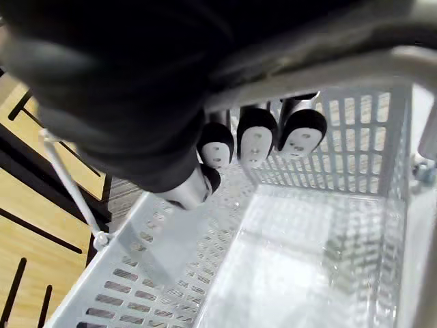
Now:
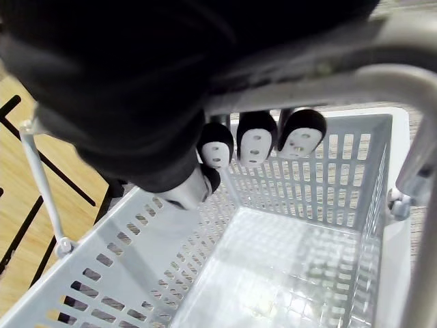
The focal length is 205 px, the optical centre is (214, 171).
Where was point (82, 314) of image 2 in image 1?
out of view
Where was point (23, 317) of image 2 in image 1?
out of view
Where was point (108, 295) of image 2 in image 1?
out of view
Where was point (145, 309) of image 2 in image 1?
out of view
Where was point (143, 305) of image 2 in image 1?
out of view
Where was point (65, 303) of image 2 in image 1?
out of view
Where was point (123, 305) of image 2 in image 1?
out of view
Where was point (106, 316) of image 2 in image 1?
out of view
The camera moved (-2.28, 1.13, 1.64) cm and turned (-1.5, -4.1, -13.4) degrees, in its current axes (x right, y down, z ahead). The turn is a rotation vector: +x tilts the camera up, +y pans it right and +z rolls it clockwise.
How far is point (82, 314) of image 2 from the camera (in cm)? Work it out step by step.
Match in image 1: out of view, so can't triangulate
Estimated depth ≈ 19.2 cm
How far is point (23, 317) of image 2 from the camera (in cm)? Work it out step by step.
Match in image 1: out of view, so can't triangulate
Estimated depth ≈ 15.6 cm
